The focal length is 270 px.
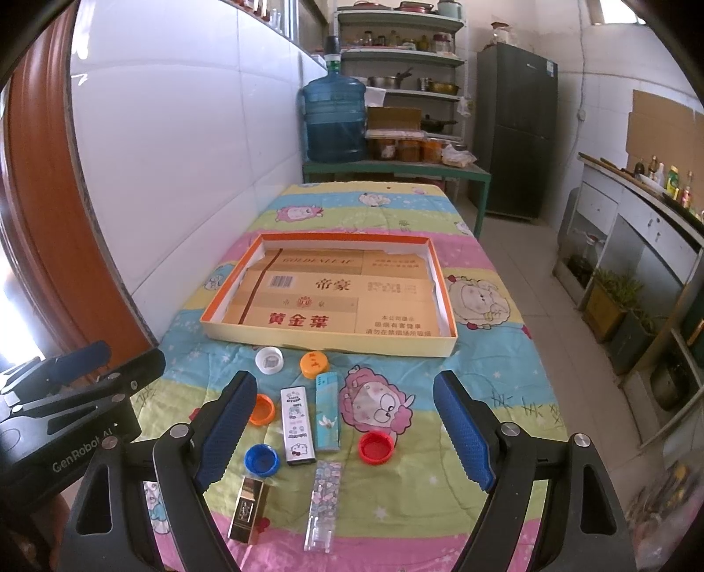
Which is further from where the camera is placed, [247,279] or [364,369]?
[247,279]

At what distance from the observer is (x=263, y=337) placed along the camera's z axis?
29.4cm

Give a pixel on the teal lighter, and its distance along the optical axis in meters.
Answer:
(328, 412), 0.233 meters

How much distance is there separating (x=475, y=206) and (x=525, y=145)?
721 mm

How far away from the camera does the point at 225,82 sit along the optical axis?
379mm

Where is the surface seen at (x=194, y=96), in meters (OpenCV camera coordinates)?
(-0.259, -0.349, 0.307)

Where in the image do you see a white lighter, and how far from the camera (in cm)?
(298,425), 22.2 cm

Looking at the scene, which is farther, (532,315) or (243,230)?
(532,315)

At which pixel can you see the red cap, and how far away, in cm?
(375,447), 21.2 cm

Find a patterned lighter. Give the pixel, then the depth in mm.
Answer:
(324, 502), 163 mm

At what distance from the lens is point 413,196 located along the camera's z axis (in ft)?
2.29

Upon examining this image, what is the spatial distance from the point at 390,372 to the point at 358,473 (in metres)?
0.11

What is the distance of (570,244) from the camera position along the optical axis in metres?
1.12

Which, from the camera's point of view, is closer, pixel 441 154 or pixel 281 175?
pixel 281 175

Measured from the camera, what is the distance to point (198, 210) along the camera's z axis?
399 millimetres

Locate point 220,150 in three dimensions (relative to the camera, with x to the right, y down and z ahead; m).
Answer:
(-0.249, -0.296, 0.432)

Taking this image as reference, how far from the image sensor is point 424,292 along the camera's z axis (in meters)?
0.37

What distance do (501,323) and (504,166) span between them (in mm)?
1959

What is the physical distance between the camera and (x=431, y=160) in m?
1.03

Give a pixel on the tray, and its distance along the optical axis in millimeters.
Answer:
(330, 341), 286 millimeters

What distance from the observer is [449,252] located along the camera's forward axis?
460 millimetres

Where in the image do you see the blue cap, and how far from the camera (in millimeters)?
[261,459], 203 millimeters

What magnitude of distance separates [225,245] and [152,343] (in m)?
0.26
